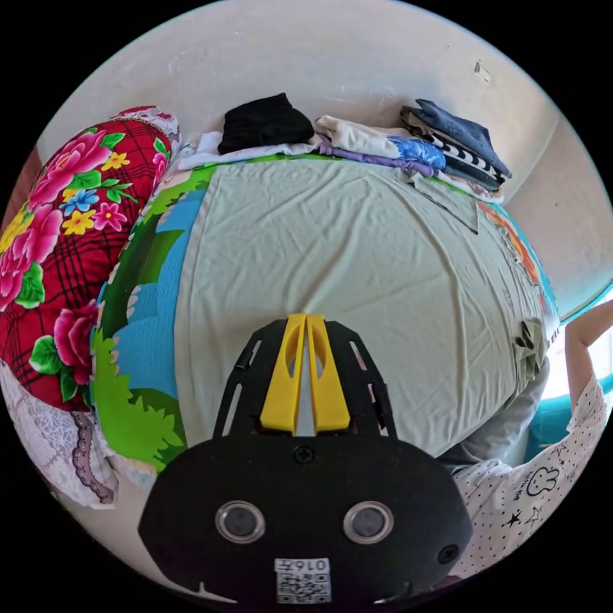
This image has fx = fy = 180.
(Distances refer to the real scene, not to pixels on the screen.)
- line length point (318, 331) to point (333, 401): 4.5 centimeters
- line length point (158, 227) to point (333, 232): 36.1 centimeters
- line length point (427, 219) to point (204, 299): 49.4 centimeters
